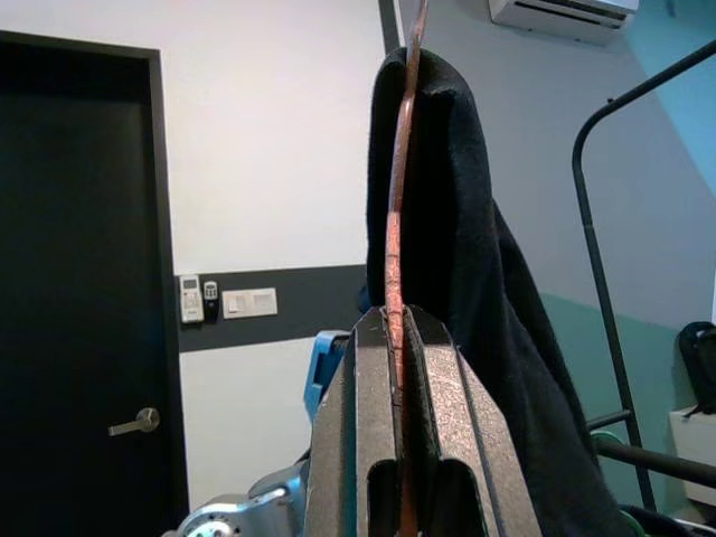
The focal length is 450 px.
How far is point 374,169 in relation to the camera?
133mm

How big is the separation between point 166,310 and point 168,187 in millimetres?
314

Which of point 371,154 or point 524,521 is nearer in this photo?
point 524,521

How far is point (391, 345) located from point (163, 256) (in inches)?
44.90

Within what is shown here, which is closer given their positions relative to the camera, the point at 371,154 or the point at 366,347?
the point at 366,347

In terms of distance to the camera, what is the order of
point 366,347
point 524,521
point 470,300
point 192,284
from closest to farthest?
point 524,521 → point 366,347 → point 470,300 → point 192,284

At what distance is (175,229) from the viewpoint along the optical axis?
1137 mm

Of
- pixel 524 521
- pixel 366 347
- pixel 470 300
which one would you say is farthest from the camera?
pixel 470 300

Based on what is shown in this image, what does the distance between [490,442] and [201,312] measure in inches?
45.36

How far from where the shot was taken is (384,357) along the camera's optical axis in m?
0.081

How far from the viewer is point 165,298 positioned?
3.634 feet

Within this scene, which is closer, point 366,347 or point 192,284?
point 366,347

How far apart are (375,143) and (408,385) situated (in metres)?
0.076

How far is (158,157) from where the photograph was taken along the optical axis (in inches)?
44.68

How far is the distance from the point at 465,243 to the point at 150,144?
3.970 ft

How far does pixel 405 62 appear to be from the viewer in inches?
4.97

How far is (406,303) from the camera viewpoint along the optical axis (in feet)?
0.421

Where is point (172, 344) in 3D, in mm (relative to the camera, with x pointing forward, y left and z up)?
(1117, 470, -202)

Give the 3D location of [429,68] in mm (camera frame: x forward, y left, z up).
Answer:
(131, -20, 57)

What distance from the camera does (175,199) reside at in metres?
1.146

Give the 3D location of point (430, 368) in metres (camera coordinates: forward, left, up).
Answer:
(0.079, -0.012, -0.019)

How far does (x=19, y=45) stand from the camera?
1.037m
